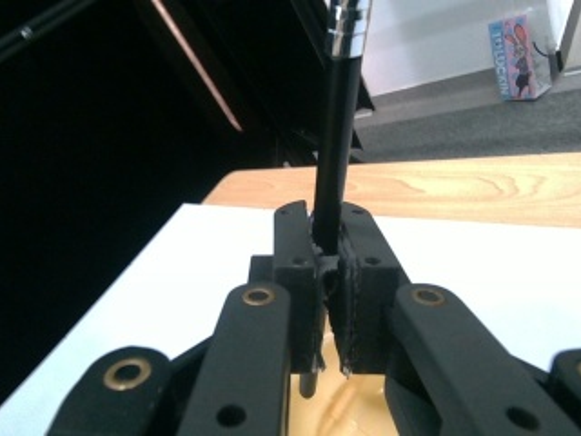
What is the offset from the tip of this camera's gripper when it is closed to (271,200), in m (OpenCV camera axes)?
(-0.032, -0.031, 0.406)

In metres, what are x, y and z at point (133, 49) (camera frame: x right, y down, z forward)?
(-0.497, -0.532, 1.232)

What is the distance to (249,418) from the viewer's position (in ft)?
0.155

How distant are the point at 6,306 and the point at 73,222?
278 mm

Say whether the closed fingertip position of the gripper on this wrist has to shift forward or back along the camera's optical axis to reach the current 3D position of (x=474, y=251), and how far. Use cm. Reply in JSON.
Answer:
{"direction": "forward", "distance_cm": 16.6}

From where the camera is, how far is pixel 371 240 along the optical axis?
8.9cm

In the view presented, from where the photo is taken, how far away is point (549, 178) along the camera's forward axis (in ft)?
1.043

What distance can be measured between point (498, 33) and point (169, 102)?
3.665ft

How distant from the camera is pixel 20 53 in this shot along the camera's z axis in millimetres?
1014

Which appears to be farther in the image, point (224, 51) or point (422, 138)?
point (422, 138)

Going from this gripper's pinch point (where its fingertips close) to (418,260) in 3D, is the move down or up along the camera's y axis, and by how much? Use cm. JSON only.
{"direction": "down", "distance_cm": 2.4}

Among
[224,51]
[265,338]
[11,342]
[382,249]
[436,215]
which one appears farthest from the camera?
[224,51]

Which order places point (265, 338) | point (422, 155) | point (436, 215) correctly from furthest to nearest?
point (422, 155), point (436, 215), point (265, 338)

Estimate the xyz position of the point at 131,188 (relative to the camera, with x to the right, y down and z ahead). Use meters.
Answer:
(-0.514, -0.097, 1.263)

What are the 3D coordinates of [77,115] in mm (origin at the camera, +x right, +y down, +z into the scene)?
(-621, -299, 1128)

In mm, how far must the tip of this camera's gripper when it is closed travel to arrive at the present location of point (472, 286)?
190

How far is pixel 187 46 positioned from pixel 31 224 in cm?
76.9

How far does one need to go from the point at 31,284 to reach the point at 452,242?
45.64 inches

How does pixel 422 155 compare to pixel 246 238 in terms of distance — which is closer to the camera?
pixel 246 238

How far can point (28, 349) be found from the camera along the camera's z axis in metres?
1.077

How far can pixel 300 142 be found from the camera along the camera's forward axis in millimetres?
1527

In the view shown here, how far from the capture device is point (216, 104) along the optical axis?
4.828ft

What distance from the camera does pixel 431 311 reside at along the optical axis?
0.224 feet

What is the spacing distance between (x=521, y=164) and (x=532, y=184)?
2.9cm

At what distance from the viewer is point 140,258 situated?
0.554 meters

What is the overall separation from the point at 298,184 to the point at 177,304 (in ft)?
0.696

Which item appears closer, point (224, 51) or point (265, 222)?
point (265, 222)
